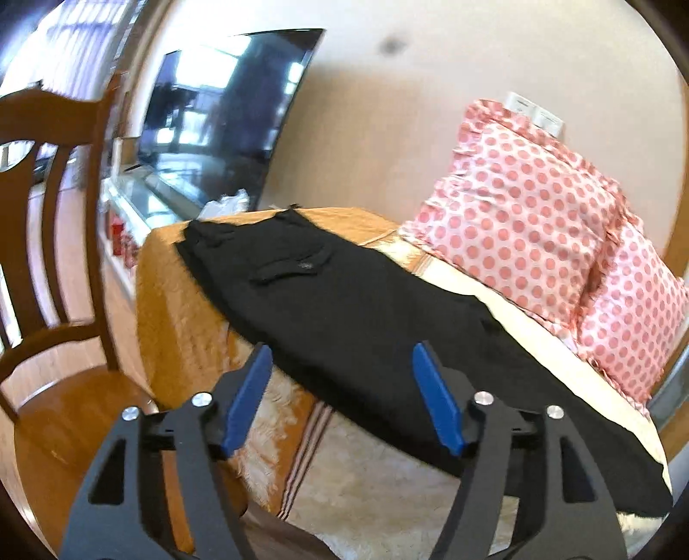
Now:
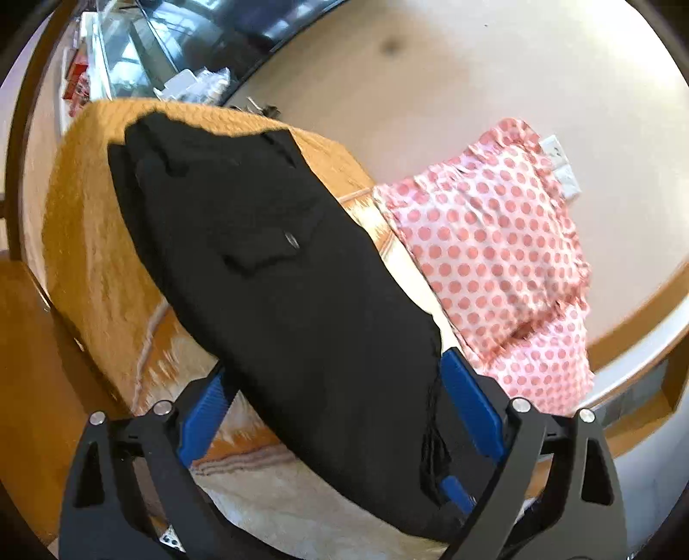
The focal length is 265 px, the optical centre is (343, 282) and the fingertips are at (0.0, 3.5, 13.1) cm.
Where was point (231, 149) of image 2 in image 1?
[250, 229]
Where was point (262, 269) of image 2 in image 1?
[279, 280]
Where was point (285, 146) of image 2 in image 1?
[292, 218]
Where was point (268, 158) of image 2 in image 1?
[280, 227]
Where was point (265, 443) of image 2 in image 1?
[311, 403]
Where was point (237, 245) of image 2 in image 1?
[258, 271]
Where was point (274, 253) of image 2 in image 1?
[289, 271]
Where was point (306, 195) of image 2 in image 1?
[316, 241]
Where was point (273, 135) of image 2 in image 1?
[283, 215]
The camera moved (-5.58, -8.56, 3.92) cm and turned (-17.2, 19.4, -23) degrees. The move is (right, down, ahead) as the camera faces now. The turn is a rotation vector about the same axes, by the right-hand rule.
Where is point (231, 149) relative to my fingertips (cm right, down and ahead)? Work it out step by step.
In image 1: (250, 229)
Lens distortion: too large to triangulate
Depth ≈ 15.5 cm
Right of the camera ≈ -7.8 cm
Down from the camera ≈ -9.2 cm
Offset = (right, down, depth) − fingertips = (-7.8, -9.2, 15.5) − (0.0, 3.5, 13.1) = (-7.8, -12.7, 2.4) cm
Would closing now pinch that exact spot? no
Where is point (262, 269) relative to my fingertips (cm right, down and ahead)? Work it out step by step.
In image 1: (279, 280)
Lens distortion: small
With the camera's turn undone = (279, 280) rotated by (17.2, -19.4, 23) degrees = (190, 140)
Shift in y = 140 − 269 = -129 px
Pixels from centre = 140 − 282 = -142 px
Depth = (focal length × move down − pixels from centre × move ahead) ÷ shift = (265 × (-8.56) − (-142) × 3.92) ÷ (-129) = (-2268.4 − (-556.64)) ÷ (-129) = -1711.76 ÷ (-129) = 13.3 cm
Right of the camera = (x − centre x) × depth ÷ focal length = (262 − 343) × 13.3 ÷ 265 = -4.1 cm
Down from the camera = (y − centre y) × depth ÷ focal length = (269 − 282) × 13.3 ÷ 265 = -0.7 cm
Offset = (right, down, depth) − fingertips = (-4.1, -0.7, 13.3) − (0.0, 3.5, 13.1) = (-4.1, -4.2, 0.2) cm
Would closing now pinch that exact spot? no
